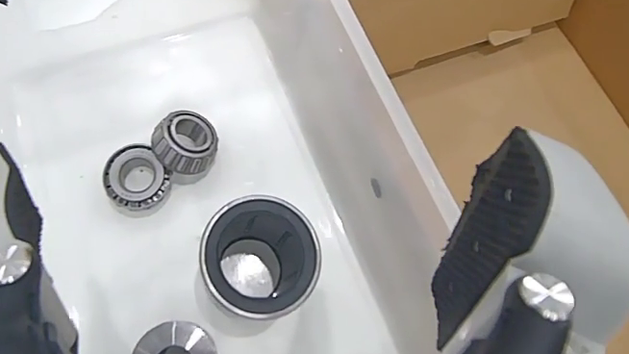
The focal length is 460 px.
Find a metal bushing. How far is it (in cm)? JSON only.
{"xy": [258, 248], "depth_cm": 22.8}
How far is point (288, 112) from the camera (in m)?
0.291
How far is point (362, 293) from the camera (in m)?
0.251
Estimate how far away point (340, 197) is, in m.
0.265
